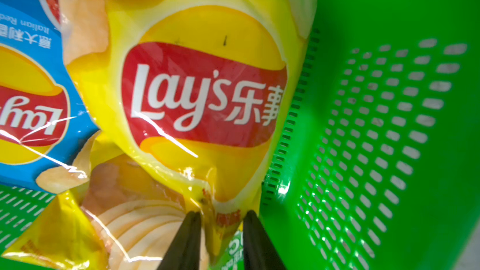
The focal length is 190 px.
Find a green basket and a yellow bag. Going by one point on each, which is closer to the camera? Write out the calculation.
Green basket: pixel (384, 175), depth ≈ 10.1 cm
Yellow bag: pixel (186, 30), depth ≈ 7.6 cm
Compare the depths: 7.6 < 10.1
Closer: yellow bag
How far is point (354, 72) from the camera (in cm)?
13.4
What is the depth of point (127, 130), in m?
0.080
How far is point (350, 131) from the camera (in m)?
0.129
